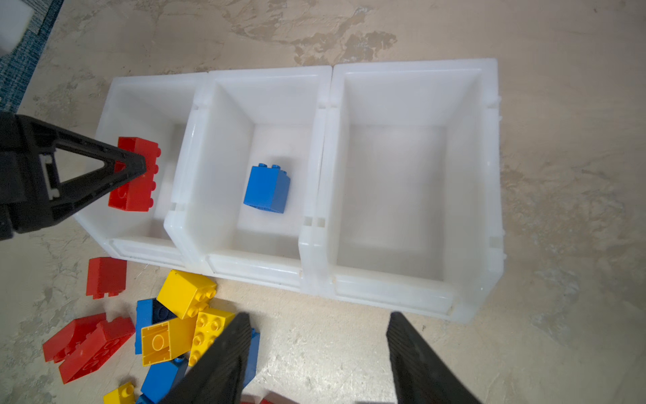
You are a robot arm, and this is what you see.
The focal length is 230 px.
If the arms must not cross, with one working from the image's left and the other from its right, which object goes to the left arm, the red lego at pixel (111,334) or the blue block at pixel (267,187)? -> The red lego.
Scanning the image like a line of Arabic text, which would you come to first, the blue block at pixel (267,187) or the red lego at pixel (111,334)? -> The blue block.
Would a line sliding down from the top of the photo reach the red lego at pixel (111,334) before the blue block at pixel (267,187)? -> No.
